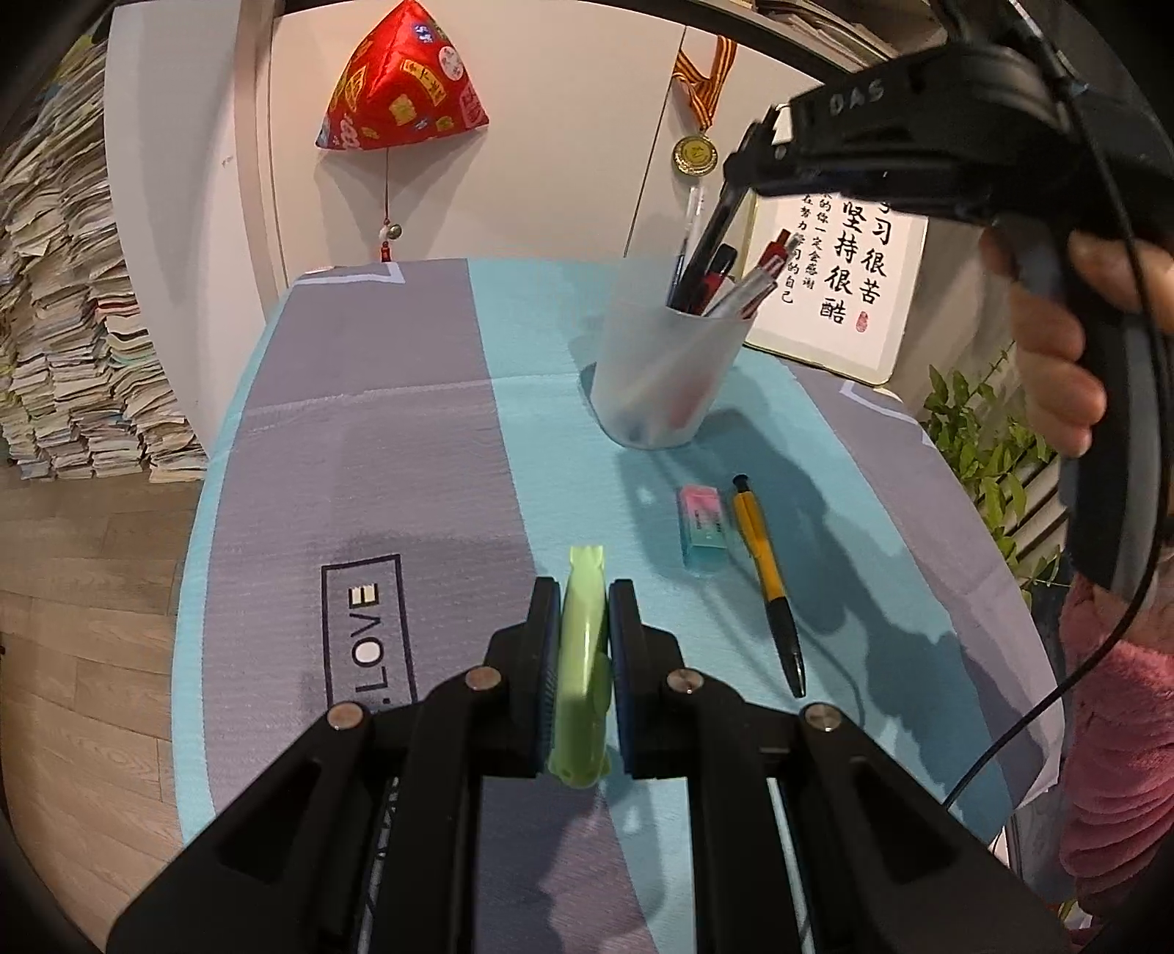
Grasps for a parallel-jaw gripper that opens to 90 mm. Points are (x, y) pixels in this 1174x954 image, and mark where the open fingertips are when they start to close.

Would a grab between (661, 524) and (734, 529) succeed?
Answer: Yes

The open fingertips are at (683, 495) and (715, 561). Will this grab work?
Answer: No

